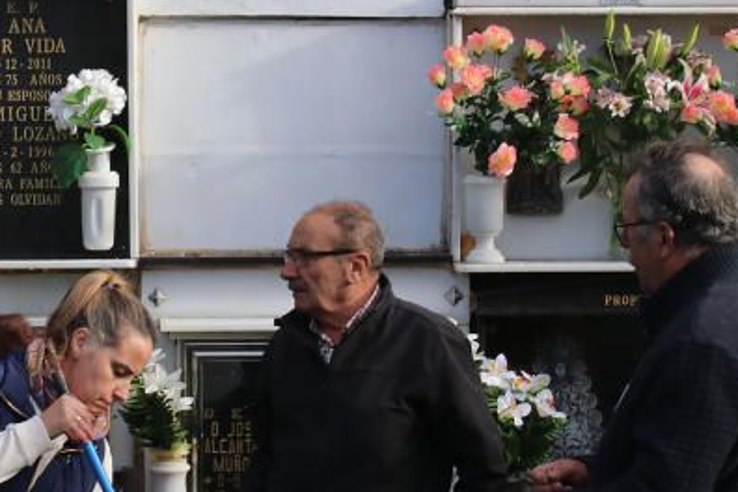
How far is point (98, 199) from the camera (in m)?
6.461
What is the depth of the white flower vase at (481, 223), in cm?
646.5
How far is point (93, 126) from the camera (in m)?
6.391
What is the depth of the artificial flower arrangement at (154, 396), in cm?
626.2
